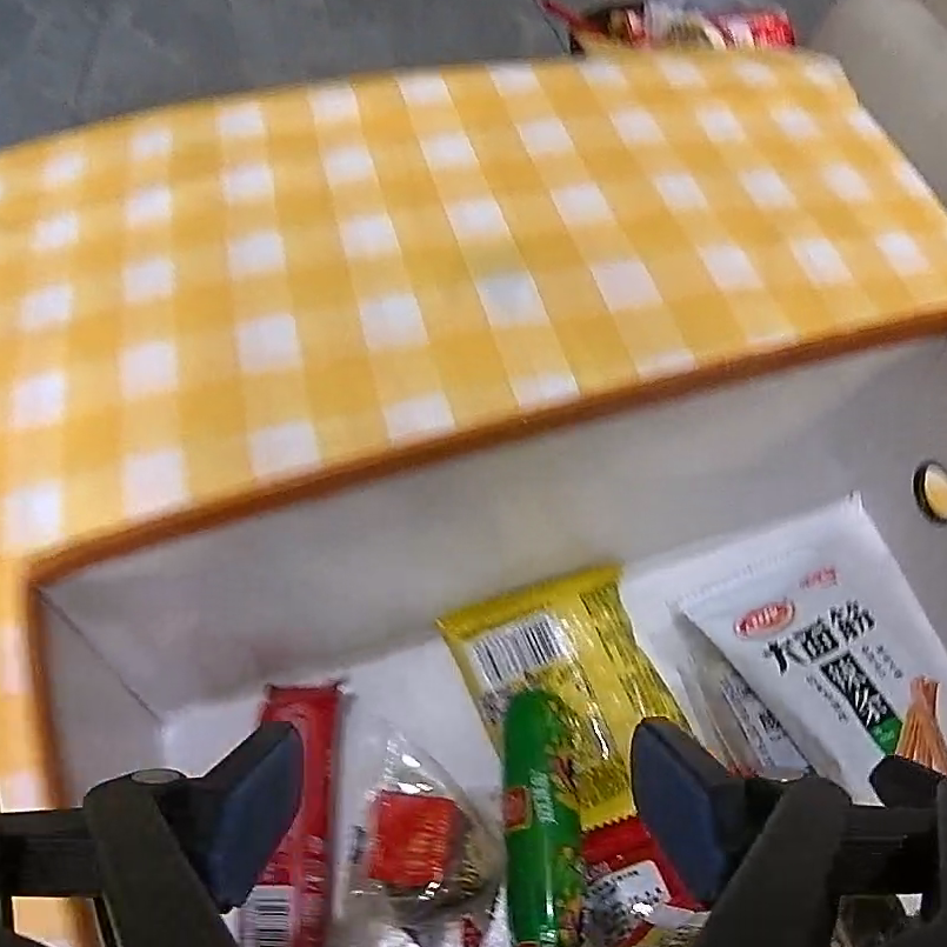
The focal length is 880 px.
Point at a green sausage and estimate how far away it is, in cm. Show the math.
Pixel: (537, 732)
Opposite edges: (505, 827), (580, 823)
Size in the image = sqrt((580 - 505)^2 + (827 - 823)^2) = 75 px
Actual size: about 2.2 cm
Distance = focal length * actual size / size in the image = 880 * 2.2 / 75 = 25.8 cm
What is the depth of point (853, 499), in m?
0.340
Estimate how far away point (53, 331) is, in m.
0.389
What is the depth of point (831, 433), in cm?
28.6
